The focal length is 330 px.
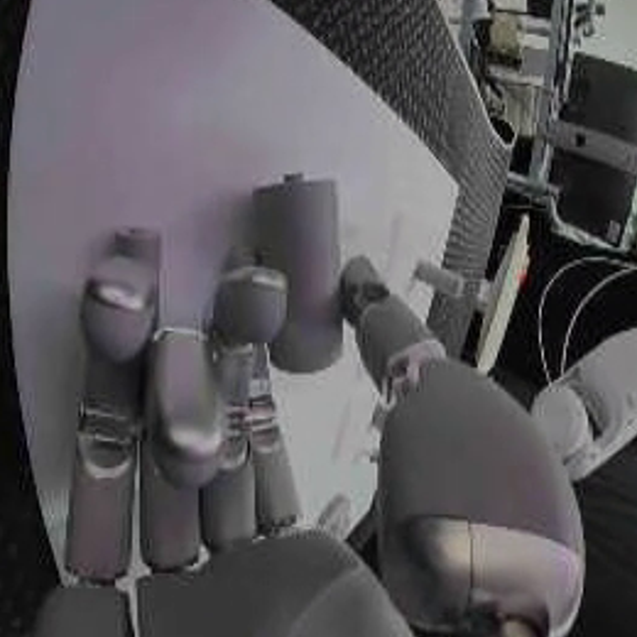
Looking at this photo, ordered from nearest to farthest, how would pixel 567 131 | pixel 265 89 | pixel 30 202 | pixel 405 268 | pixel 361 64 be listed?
pixel 30 202
pixel 265 89
pixel 361 64
pixel 405 268
pixel 567 131

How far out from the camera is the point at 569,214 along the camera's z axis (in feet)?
3.394

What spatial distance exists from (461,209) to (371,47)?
267mm

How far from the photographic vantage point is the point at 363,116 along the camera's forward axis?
17.3 centimetres

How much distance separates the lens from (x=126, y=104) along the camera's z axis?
8.1 centimetres

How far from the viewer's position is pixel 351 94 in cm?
15.9

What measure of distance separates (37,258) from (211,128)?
0.221 feet

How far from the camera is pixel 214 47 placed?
3.81 inches

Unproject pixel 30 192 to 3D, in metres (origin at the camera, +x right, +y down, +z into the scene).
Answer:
(-0.077, -0.029, 0.066)

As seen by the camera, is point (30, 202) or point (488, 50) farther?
point (488, 50)

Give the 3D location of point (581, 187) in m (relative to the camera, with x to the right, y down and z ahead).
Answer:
(0.972, -0.398, 0.962)

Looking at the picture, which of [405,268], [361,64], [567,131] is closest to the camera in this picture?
[361,64]

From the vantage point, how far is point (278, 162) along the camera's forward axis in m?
0.135

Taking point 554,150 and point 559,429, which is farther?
point 554,150

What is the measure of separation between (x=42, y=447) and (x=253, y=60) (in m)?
0.136

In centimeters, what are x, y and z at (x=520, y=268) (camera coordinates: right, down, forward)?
(93.6, -19.4, 135.8)

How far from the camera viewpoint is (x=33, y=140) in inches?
2.45

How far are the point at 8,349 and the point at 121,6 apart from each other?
8.9 centimetres

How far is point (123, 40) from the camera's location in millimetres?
73

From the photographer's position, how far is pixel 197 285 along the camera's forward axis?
0.121 metres

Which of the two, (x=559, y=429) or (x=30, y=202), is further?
(x=559, y=429)

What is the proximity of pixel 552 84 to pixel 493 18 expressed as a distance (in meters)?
0.345

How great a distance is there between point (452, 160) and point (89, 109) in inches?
12.92
